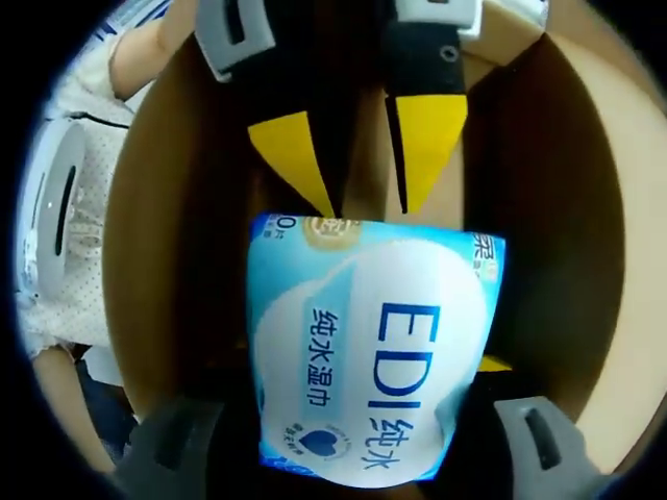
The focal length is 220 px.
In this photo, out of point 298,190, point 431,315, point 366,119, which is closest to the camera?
point 431,315

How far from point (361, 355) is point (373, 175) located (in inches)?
3.65

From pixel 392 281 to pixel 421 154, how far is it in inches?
1.73

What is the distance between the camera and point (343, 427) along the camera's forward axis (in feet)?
0.20

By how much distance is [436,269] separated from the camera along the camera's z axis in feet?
0.20

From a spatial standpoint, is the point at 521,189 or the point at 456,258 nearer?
the point at 456,258

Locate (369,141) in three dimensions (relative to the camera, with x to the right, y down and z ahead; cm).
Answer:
(1.0, -6.6, 11.6)

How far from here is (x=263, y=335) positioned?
2.53 inches

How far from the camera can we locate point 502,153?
0.318 ft

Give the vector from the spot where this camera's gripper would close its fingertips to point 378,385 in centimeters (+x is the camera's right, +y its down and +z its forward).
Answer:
(-0.3, -1.4, -6.8)

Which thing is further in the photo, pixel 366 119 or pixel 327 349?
pixel 366 119

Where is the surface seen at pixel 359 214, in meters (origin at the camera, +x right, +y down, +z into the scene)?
(0.004, -0.021, 0.115)

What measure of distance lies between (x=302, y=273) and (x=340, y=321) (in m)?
0.02

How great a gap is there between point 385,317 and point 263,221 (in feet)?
0.17

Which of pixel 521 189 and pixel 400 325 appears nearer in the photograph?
pixel 400 325

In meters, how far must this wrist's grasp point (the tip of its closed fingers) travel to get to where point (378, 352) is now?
0.07

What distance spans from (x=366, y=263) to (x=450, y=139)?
0.163ft

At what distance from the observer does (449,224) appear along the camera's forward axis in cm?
11.6

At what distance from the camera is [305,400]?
0.06m

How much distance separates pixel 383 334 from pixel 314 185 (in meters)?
0.06

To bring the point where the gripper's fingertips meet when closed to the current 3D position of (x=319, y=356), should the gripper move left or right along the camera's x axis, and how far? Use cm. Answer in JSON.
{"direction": "left", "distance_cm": 2.1}

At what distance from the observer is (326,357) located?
0.200 feet

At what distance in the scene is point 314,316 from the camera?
0.06 m

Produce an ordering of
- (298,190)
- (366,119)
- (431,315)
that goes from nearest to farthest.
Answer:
(431,315) < (298,190) < (366,119)

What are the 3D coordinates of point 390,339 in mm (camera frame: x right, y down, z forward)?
(11, 25, 61)

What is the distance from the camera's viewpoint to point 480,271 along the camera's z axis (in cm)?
6.4
